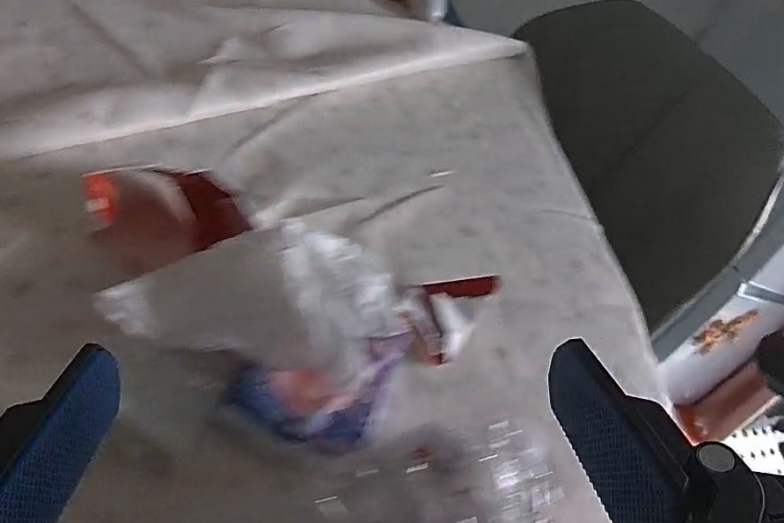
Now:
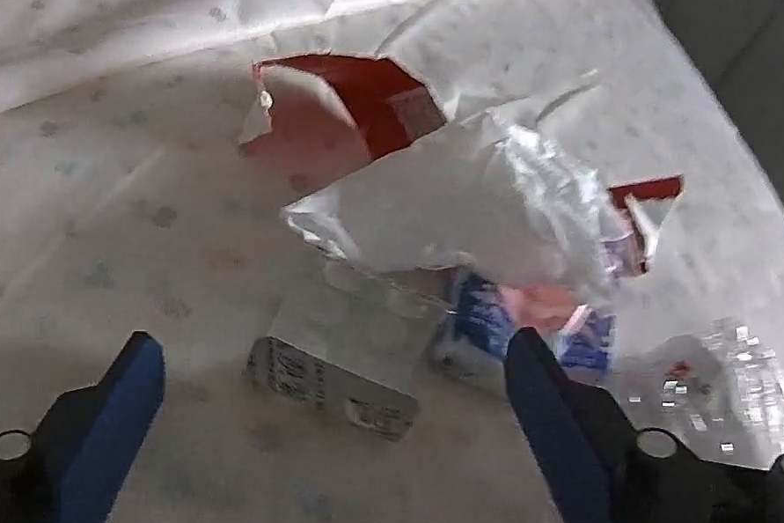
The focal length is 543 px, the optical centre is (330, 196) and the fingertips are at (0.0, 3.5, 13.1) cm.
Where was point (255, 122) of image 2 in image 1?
[94, 219]
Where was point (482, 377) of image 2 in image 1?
[253, 440]
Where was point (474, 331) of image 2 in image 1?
[251, 402]
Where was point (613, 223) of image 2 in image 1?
[390, 321]
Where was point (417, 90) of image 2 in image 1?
[228, 199]
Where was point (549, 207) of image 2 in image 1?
[317, 307]
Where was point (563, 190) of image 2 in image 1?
[343, 292]
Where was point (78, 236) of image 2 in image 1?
out of view
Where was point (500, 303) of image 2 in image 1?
[269, 382]
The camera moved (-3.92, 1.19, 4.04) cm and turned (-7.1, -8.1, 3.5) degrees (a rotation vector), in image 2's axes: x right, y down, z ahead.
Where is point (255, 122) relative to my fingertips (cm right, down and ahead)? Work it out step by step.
Same point in image 1: (94, 219)
Lens distortion: too large to triangulate
Depth by eye ≈ 18.6 cm
Right of the camera = (x - centre x) × depth / focal length = (255 - 330) × 18.6 / 543 = -2.6 cm
Down from the camera = (y - centre y) × depth / focal length = (122 - 196) × 18.6 / 543 = -2.5 cm
Offset = (right, down, depth) - fingertips = (-2.6, -2.5, 18.6) - (0.0, 3.5, 13.1) = (-2.6, -6.0, 5.5) cm
Would closing now pinch that exact spot? no
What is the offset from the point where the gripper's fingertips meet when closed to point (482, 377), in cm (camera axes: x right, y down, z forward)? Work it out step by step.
Same point in image 1: (253, 440)
Lens distortion: too large to triangulate
Depth by eye ≈ 13.8 cm
Right of the camera ≈ 4.1 cm
Down from the camera ≈ 4.9 cm
Offset = (right, down, depth) - fingertips = (4.1, 4.9, 13.8) - (0.0, 3.5, 13.1) = (4.1, 1.4, 0.7) cm
Would closing now pinch that exact spot? maybe
